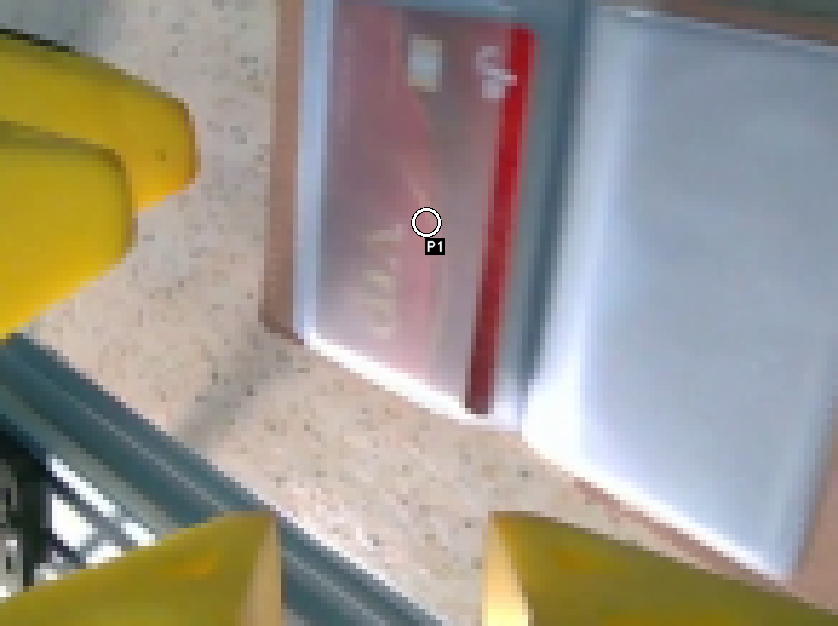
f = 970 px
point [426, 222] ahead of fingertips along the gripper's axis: 12.0 cm
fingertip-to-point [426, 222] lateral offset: right 1.1 cm
